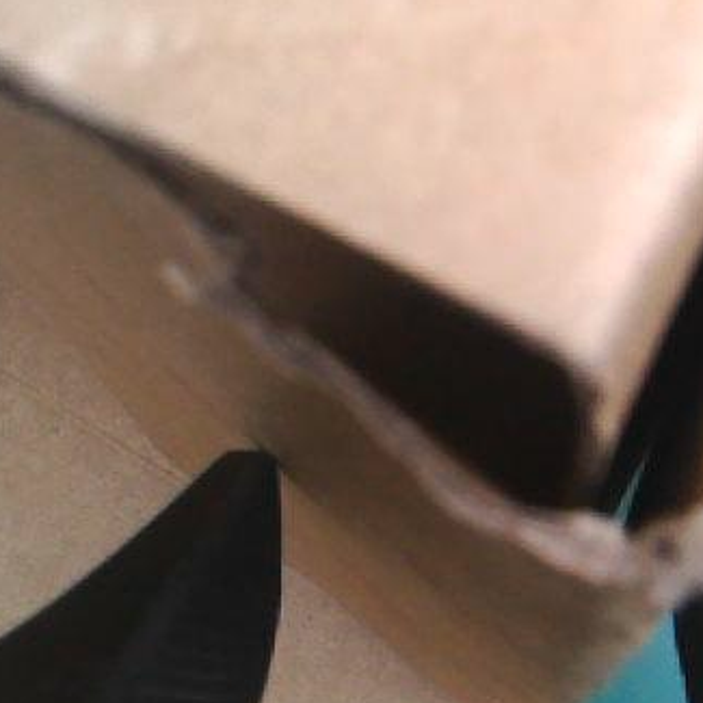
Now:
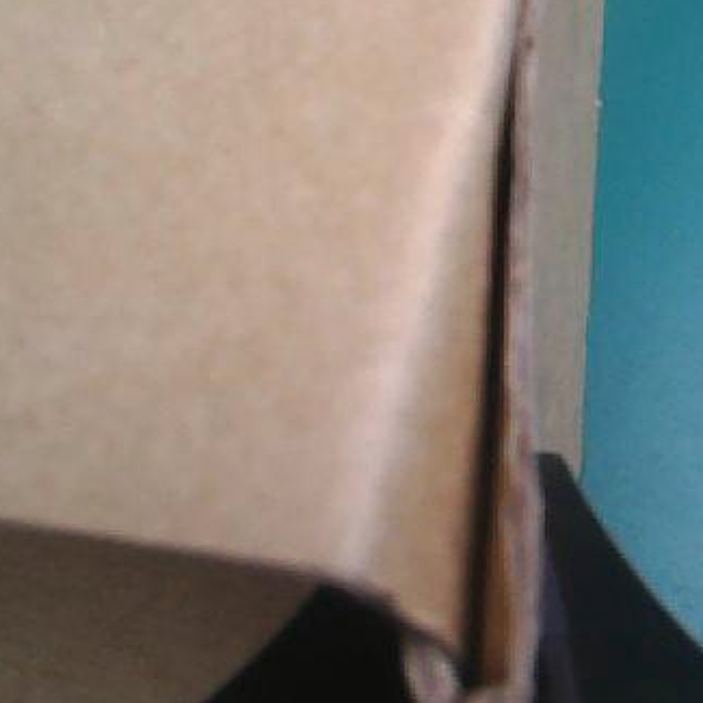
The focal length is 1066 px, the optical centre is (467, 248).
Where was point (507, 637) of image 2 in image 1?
on the gripper
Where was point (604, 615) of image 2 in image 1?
on the gripper
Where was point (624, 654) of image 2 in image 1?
on the gripper
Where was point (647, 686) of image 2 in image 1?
on the gripper
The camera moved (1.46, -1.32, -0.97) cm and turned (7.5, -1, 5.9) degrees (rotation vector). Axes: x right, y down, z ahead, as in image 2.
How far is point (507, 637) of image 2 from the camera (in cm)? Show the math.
Same point in image 1: it moves with the camera, so can't triangulate
Depth by eye ≈ 8.2 cm
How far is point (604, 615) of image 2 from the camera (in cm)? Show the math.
Same point in image 1: it moves with the camera, so can't triangulate
Depth by eye ≈ 8.5 cm
